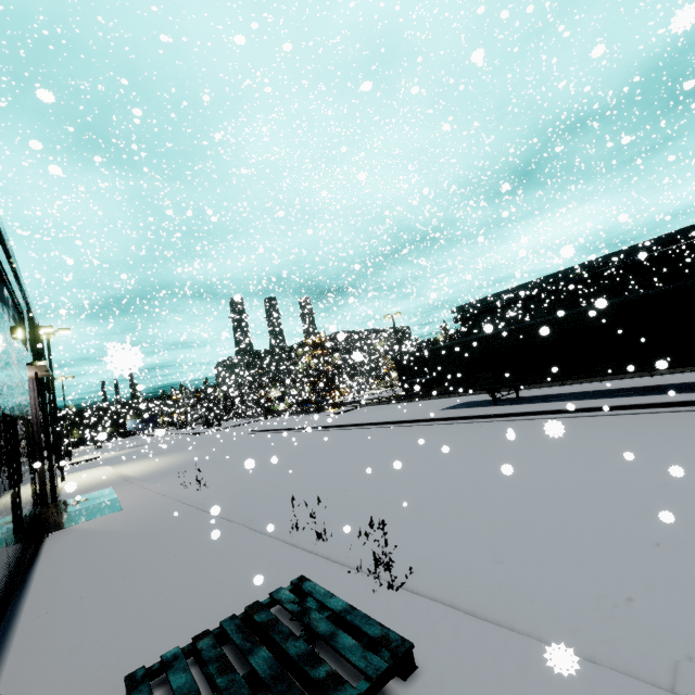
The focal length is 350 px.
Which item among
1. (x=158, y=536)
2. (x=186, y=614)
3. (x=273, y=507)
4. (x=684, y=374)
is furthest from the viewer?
(x=684, y=374)

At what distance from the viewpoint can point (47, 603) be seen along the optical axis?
18.3 feet

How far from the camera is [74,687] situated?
354 cm

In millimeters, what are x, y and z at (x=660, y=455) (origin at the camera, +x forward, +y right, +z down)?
(7367, 6642, 2291)

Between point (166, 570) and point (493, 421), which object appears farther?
point (493, 421)

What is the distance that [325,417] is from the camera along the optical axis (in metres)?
31.0

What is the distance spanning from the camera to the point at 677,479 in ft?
20.0

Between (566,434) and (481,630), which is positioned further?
(566,434)

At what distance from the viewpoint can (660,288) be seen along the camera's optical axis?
472 inches

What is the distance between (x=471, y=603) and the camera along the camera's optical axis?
3.56 metres

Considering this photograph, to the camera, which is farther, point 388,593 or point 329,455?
point 329,455

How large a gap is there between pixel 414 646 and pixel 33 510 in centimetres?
1119

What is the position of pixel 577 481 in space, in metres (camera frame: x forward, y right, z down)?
(6.87, 4.54, 2.65)

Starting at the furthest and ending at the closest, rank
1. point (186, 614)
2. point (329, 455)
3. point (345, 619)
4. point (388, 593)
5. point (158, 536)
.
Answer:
point (329, 455) → point (158, 536) → point (186, 614) → point (388, 593) → point (345, 619)

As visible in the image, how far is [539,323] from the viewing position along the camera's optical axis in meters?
15.3

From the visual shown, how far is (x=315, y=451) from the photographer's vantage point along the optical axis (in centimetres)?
1627

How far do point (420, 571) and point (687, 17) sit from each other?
18.9 ft

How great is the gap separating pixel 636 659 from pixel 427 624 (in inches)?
65.2

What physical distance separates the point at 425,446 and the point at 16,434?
1155cm

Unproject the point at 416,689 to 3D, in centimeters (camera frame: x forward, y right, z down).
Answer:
(277, 55, 272)

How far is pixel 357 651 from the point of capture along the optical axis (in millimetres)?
3018

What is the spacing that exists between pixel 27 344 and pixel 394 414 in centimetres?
1831

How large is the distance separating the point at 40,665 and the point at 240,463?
43.8ft
